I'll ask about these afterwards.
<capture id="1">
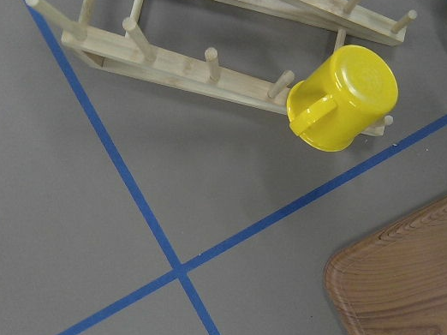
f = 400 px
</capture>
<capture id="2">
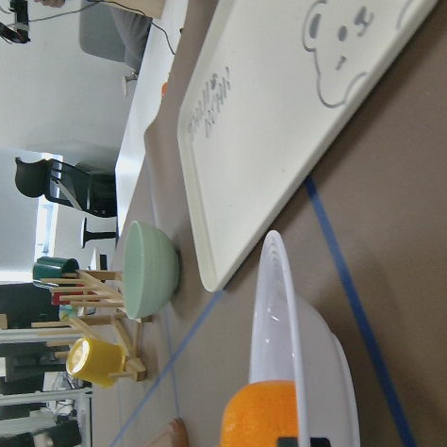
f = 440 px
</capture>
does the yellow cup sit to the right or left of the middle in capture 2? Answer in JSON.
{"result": "left"}
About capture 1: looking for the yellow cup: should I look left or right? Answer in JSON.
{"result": "right"}
